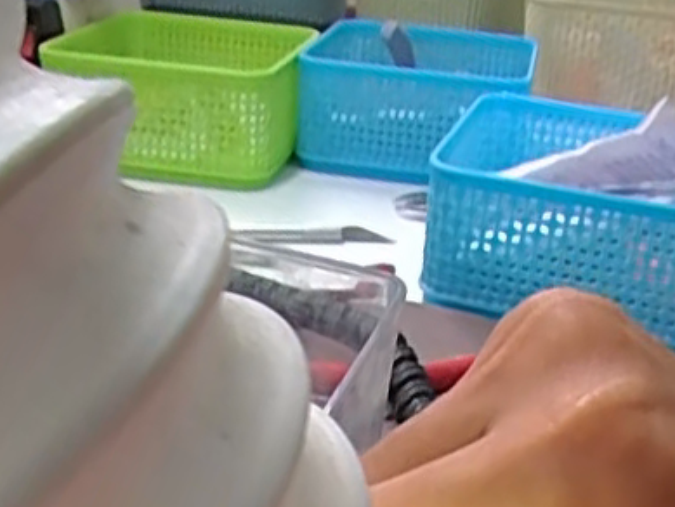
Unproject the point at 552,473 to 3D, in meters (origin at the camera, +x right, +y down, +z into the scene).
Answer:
(0.032, 0.033, 0.155)

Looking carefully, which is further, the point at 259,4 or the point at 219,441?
the point at 259,4

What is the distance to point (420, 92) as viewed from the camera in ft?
1.815

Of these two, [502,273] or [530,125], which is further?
[530,125]

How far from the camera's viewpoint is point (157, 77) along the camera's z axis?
532 millimetres

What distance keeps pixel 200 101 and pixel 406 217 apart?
0.394 ft

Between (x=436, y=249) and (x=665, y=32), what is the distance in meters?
0.329

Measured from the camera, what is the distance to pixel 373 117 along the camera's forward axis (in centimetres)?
56.4

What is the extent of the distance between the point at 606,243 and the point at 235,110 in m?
0.217

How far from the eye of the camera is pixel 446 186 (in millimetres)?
413

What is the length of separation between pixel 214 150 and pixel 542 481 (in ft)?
1.333

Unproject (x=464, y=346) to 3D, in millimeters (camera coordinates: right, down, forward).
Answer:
(51, 37, 417)

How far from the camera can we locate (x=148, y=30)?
0.637m

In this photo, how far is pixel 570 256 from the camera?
0.407m

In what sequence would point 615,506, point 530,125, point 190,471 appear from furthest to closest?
point 530,125, point 615,506, point 190,471

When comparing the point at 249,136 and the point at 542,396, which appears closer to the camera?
the point at 542,396

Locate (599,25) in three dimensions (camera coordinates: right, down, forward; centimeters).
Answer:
(17.1, -14.9, 67.4)

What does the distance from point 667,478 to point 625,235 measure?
249 millimetres

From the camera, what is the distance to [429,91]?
552 mm

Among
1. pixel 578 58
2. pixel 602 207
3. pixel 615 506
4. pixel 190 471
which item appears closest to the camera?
pixel 190 471

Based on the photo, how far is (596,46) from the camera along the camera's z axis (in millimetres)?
682

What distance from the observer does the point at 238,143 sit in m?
0.541
